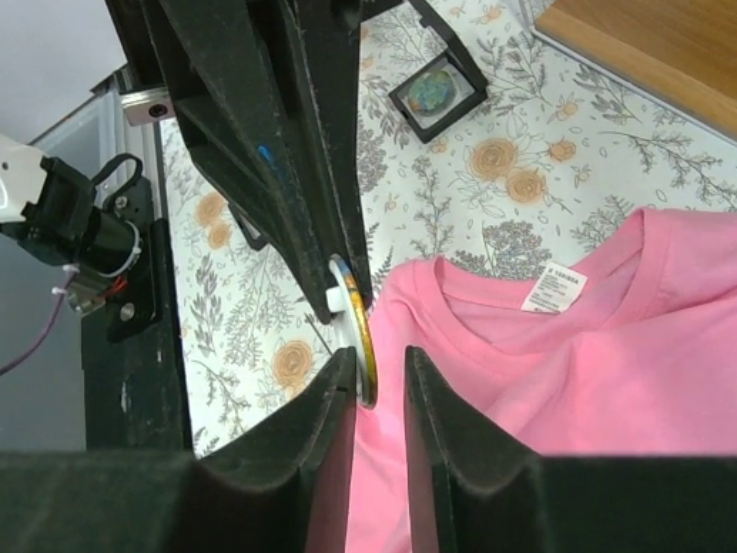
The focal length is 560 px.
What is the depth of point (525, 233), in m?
0.423
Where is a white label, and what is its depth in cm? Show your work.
Position in the image: (558, 288)
Edges: (544, 311), (569, 269)
Size in pixels = √((569 − 544)² + (311 − 269)²) = 49 px
Real size ≈ 3.5 cm
Depth = focal length × real size / size in pixels = 560 × 3.5 / 49 = 40.0 cm
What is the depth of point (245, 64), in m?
0.133
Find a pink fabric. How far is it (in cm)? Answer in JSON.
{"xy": [696, 345], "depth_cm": 34.1}
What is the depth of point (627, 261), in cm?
36.8
